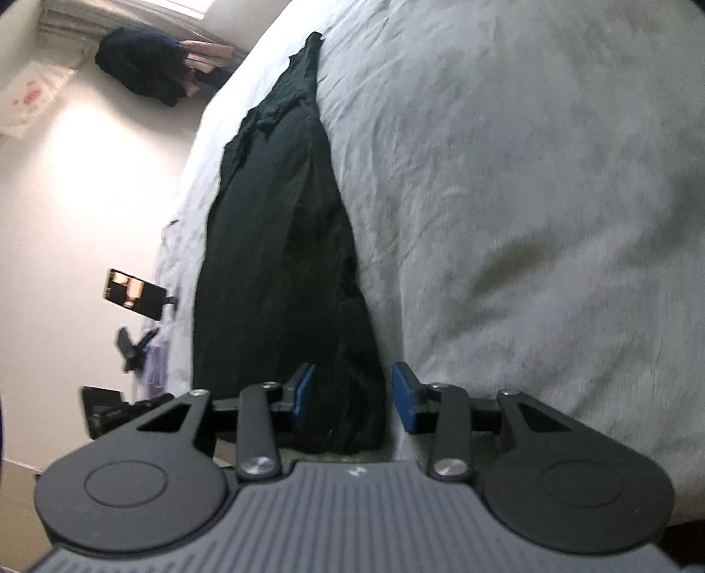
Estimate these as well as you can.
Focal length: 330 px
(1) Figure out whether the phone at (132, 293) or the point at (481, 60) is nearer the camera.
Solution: The point at (481, 60), I think.
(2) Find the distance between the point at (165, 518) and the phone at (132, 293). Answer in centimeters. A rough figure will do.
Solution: Roughly 73 centimeters in a straight line.
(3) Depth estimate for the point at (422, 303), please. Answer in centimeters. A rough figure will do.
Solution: Approximately 15 centimeters.
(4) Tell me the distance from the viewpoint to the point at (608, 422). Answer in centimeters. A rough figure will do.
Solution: Maybe 7 centimeters.
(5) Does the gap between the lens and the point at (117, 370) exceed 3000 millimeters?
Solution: nope
